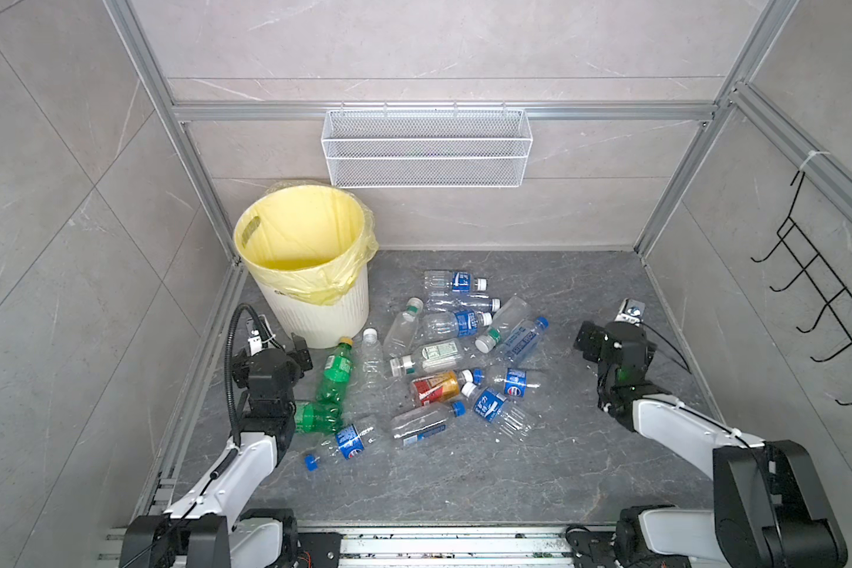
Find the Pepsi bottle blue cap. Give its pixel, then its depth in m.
(349, 441), 0.827 m
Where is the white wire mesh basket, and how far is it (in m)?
(460, 158), 0.952 m
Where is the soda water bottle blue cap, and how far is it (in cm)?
(525, 336), 98.2 cm
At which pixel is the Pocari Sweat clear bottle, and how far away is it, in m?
(444, 324), 1.054 m
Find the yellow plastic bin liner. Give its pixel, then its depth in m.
(312, 242), 1.033 m
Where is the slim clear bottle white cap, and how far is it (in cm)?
(374, 377), 97.3 cm
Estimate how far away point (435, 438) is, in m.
0.884
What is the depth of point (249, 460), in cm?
55.2
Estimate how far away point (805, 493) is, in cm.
43.8
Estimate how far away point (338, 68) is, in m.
0.880
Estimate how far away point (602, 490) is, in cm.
82.5
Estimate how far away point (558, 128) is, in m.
0.992
